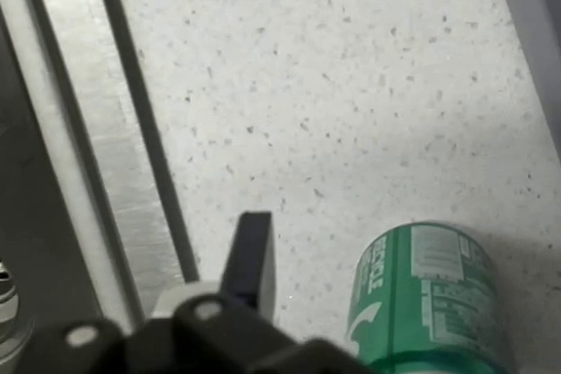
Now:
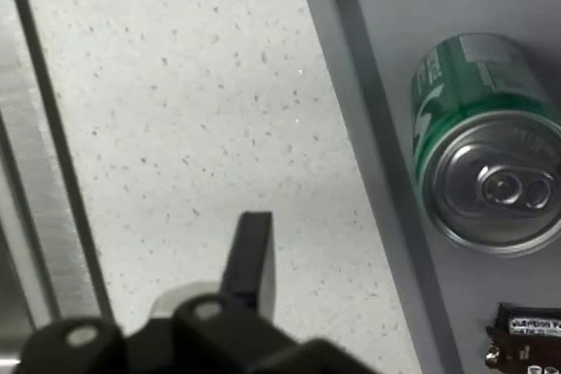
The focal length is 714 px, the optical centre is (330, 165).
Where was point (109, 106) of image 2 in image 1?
[207, 64]
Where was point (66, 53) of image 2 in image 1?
out of view
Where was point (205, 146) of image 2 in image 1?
[329, 104]
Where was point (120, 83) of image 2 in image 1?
[219, 31]
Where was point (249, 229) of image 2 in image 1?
on the gripper
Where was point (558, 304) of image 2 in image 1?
out of view
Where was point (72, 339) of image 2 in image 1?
on the gripper
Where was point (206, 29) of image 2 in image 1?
out of view
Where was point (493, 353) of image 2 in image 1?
out of view
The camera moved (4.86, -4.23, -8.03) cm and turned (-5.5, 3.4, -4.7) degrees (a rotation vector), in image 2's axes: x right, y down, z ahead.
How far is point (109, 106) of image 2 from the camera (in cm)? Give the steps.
In image 1: (207, 64)
Lens distortion: small
Corrected for the turn = (207, 64) rotated by (5.5, -3.4, 4.7) degrees = (172, -21)
Shift in y = -21 − 106 = -127 px
Pixels from centre = -21 − 165 = -186 px
Depth = (focal length × move down − pixels from centre × move ahead) ÷ shift = (714 × (-4.23) − (-186) × (-8.03)) ÷ (-127) = (-3020.22 − 1493.58) ÷ (-127) = -4513.8 ÷ (-127) = 35.5 cm
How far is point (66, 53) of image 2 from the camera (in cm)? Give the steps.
In image 1: out of view, so can't triangulate
Depth ≈ 34.6 cm
